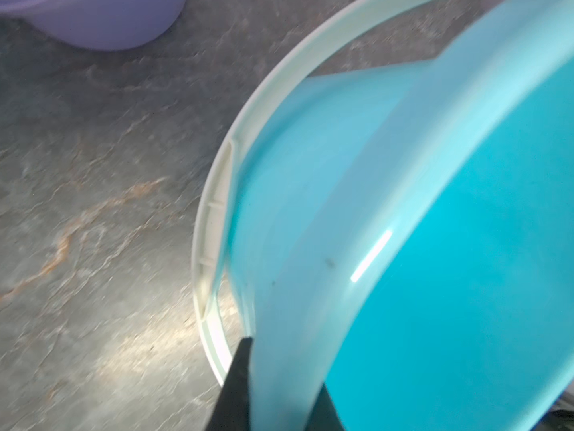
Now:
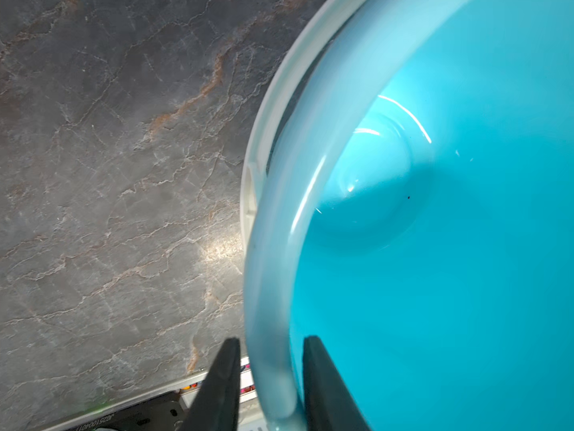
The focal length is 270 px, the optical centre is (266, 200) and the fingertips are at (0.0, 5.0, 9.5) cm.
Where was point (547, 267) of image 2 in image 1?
out of view
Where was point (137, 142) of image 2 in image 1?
out of view
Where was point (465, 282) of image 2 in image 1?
out of view
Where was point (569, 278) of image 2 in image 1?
out of view
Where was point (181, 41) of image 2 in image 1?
[22, 225]
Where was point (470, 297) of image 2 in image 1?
out of view
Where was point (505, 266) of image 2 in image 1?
out of view
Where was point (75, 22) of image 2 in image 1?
out of view
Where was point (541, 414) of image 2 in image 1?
out of view
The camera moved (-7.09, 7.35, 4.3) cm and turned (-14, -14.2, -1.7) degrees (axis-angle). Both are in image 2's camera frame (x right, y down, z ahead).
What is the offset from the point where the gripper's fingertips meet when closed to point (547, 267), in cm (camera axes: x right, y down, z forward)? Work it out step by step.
Same point in image 1: out of view, so can't triangulate
Depth ~ 13.5 cm
Right of the camera ~ 14.1 cm
Down from the camera ~ 3.2 cm
From the fingertips = (right, down, depth) - fingertips = (14.1, 3.2, 13.5) - (0.0, 5.0, 9.5) = (14.1, -1.8, 4.0) cm
If I closed now, would that point be between the fingertips? no
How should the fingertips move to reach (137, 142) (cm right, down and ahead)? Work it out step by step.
Same point in image 1: out of view, so can't triangulate
Depth ~ 23.0 cm
Right of the camera ~ -11.0 cm
Down from the camera ~ -4.6 cm
From the fingertips = (right, down, depth) - fingertips = (-11.0, -4.6, 23.0) - (0.0, 5.0, 9.5) = (-11.0, -9.6, 13.5) cm
If I closed now, would that point be between the fingertips? no
